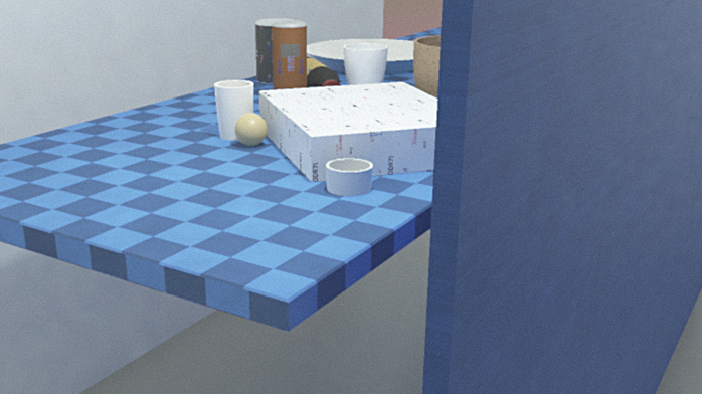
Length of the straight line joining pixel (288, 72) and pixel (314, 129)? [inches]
12 inches
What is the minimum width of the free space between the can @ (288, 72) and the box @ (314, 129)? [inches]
3 inches
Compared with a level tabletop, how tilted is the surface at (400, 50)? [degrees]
35 deg
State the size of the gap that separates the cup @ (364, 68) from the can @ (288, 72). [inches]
3 inches
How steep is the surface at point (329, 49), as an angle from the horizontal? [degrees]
36 deg
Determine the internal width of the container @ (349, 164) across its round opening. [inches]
2 inches
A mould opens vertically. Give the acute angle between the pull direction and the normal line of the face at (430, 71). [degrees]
86 deg
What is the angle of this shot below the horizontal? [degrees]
19 deg
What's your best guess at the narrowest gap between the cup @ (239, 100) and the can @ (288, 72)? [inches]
5 inches
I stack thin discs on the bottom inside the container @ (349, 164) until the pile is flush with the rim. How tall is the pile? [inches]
1 inch
